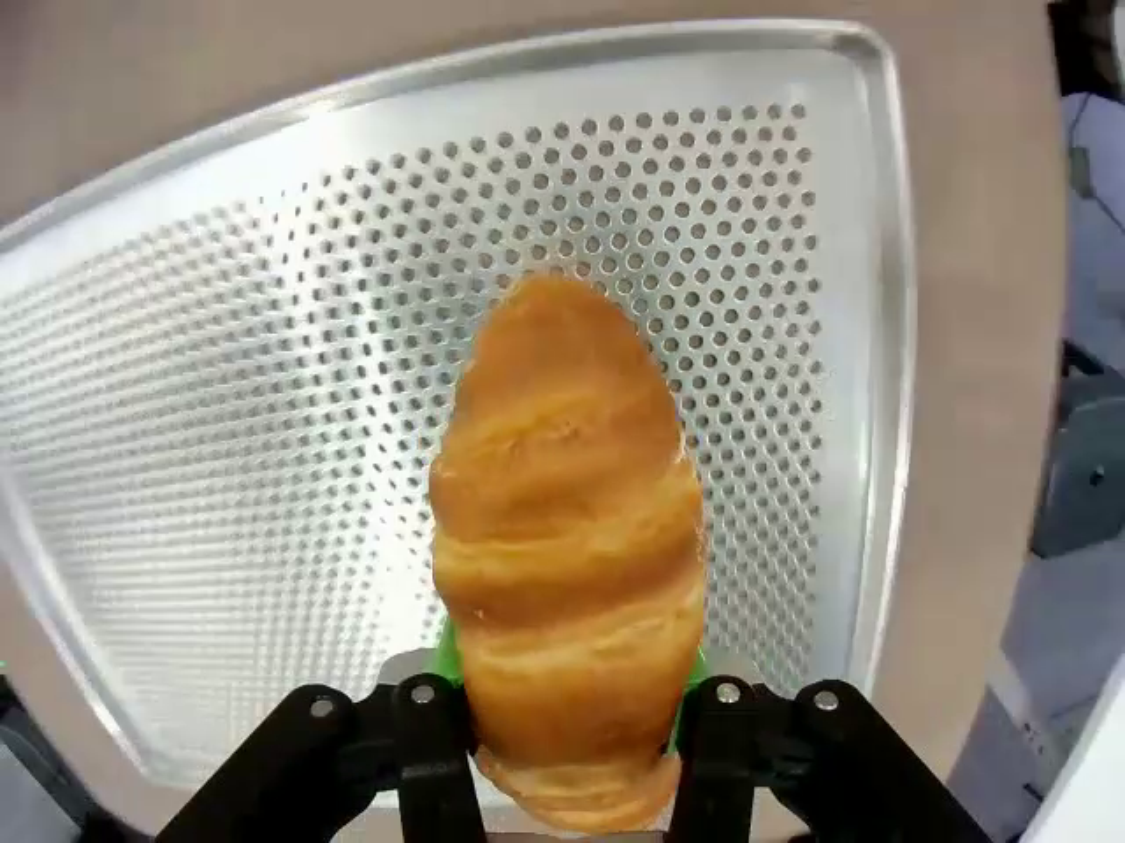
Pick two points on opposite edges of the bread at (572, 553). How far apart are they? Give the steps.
Actual span ≈ 4.5 cm
Edge pixels: (435, 562), (702, 546)
Apparent span = √((702 - 435)² + (562 - 546)²) = 267 px
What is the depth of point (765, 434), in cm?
21.3
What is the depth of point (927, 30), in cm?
15.7
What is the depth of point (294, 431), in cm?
21.3
